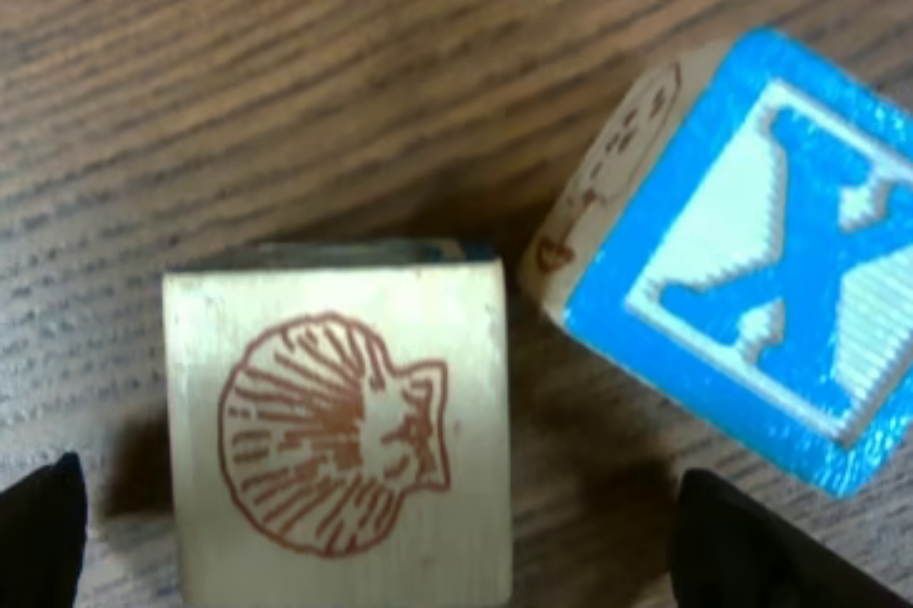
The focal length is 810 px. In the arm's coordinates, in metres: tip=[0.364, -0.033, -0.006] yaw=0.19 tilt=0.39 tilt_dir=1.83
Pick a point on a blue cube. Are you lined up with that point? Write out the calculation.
Blue cube: at (781, 248)
Spot straight below the gripper: (375, 508)
Offset right in the image ≈ 0.034 m
Offset up in the image ≈ 0.033 m
Image right, in the arm's axes = (cos(yaw), sin(yaw)) = (cos(0.19), sin(0.19)) = (0.982, 0.189)
Image up, in the arm's axes = (-sin(yaw), cos(yaw)) = (-0.189, 0.982)
Move = offset right × image right + offset up × image up = 0.034 × (0.982, 0.189) + 0.033 × (-0.189, 0.982) = (0.027, 0.039) m
Target = tip + move = (0.364, -0.033) + (0.027, 0.039) = (0.391, 0.006) m
Length of the move = √(0.027² + 0.039²) = 0.047 m
Lined up (within 0.02 m)? 0.047 ≥ 0.02, so no
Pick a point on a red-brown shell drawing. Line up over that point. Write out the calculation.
Red-brown shell drawing: at (331, 439)
Spot straight below the gripper: (375, 508)
Offset right in the image ≈ -0.003 m
Offset up in the image ≈ 0.016 m
Image right, in the arm's axes = (cos(yaw), sin(yaw)) = (cos(0.19), sin(0.19)) = (0.982, 0.189)
Image up, in the arm's axes = (-sin(yaw), cos(yaw)) = (-0.189, 0.982)
Move = offset right × image right + offset up × image up = -0.003 × (0.982, 0.189) + 0.016 × (-0.189, 0.982) = (-0.006, 0.015) m
Target = tip + move = (0.364, -0.033) + (-0.006, 0.015) = (0.358, -0.018) m
Length of the move = √((-0.006)² + 0.015²) = 0.016 m
Lined up before the move (within 0.02 m)? 0.016 < 0.02, so yes
